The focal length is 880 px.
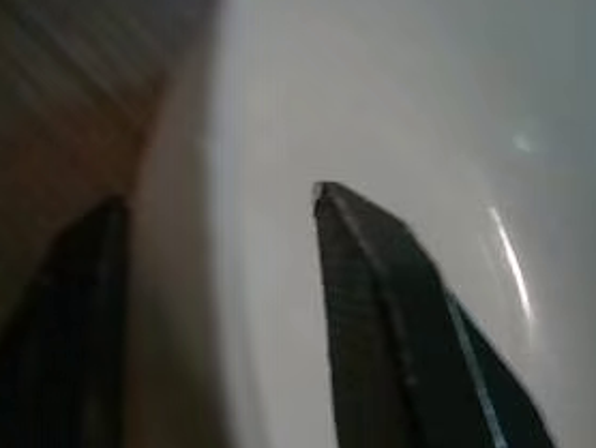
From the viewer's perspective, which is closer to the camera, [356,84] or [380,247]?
[380,247]

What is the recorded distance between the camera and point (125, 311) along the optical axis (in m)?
0.08

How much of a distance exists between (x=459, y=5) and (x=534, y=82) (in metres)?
0.03

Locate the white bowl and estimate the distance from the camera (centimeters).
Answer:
(496, 136), 18.3 centimeters

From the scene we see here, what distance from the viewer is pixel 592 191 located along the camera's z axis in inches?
7.63

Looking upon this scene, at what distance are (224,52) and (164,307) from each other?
0.03 m

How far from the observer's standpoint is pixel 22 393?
73 millimetres

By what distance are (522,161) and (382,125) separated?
0.04m

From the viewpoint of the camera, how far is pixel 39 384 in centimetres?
7.3

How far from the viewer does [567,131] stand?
0.621 ft

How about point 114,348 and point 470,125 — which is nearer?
point 114,348

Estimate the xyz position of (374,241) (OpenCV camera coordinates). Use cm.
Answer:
(0.7, 0.2, 8.9)

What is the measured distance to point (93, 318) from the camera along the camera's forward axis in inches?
3.09

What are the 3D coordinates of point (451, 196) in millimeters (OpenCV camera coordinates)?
(29, -6, 177)

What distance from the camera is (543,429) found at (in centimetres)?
7.8

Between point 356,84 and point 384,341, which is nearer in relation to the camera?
point 384,341

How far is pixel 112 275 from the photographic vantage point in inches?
3.27
